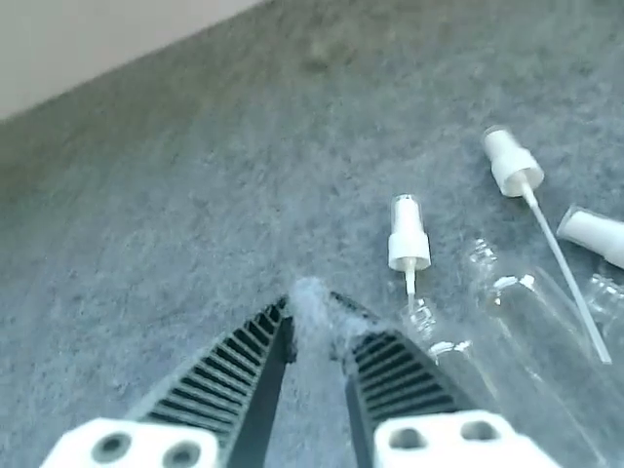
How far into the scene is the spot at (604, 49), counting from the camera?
Approx. 26.7 cm
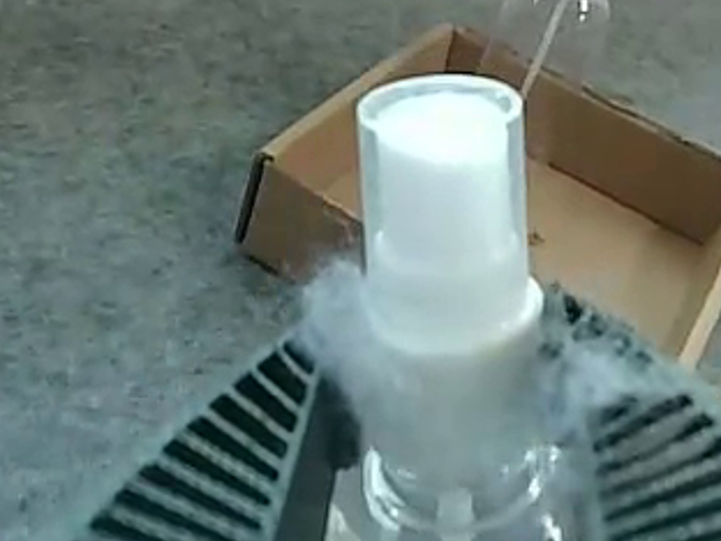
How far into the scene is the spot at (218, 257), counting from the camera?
Approx. 34.7 cm
